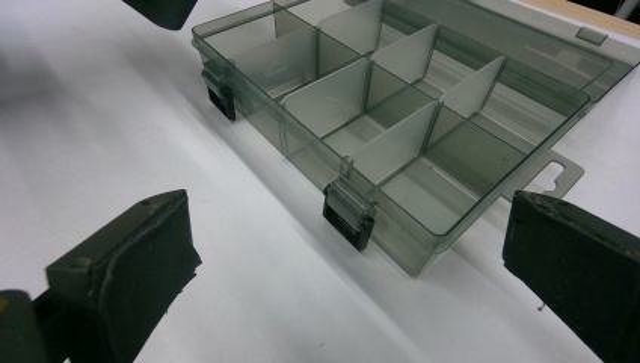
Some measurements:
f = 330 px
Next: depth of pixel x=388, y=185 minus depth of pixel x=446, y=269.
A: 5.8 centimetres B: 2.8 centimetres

B

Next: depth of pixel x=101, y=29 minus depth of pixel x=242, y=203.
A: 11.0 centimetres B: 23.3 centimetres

A

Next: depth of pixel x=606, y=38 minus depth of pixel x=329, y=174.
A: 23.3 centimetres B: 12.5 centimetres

B

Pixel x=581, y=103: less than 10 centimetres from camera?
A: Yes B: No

B

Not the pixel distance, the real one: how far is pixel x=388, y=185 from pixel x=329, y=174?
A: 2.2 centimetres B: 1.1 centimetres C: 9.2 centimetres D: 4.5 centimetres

D

